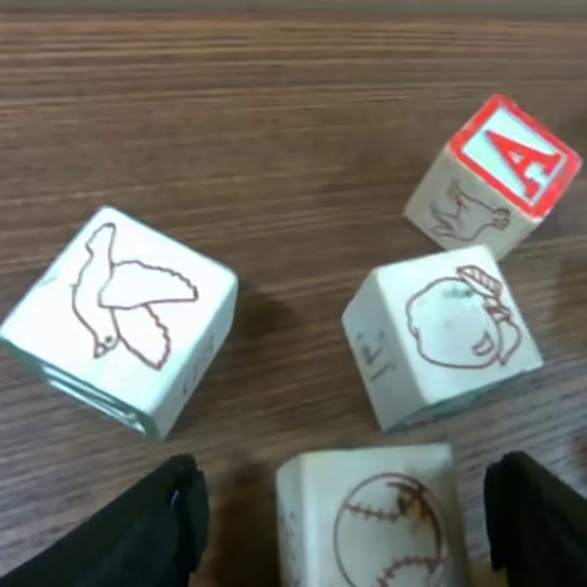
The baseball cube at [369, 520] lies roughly 8 millimeters from the fingertips.
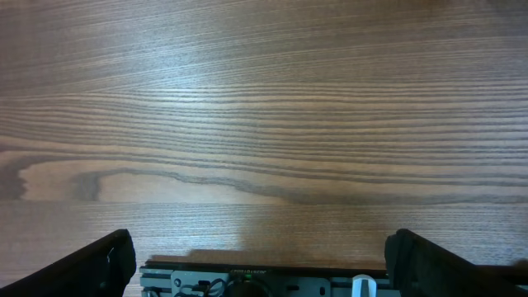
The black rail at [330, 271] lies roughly 273 millimeters from the fingertips.
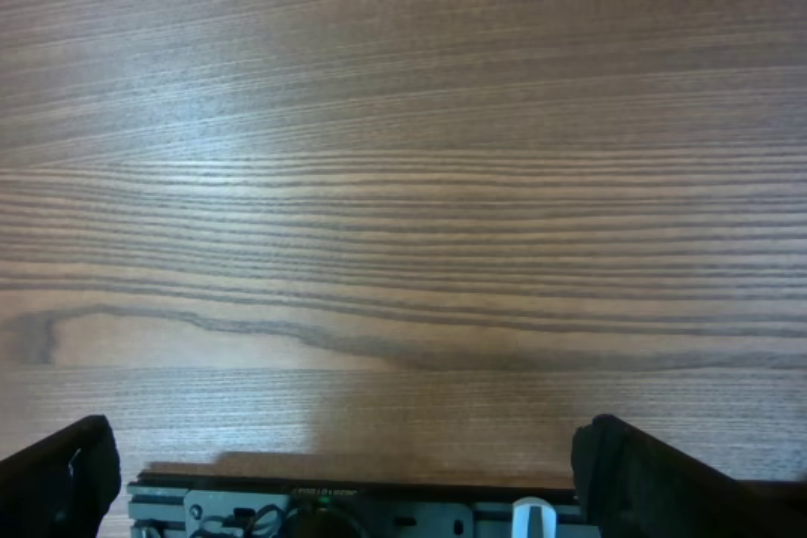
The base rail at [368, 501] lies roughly 257 millimeters from the fingertips.
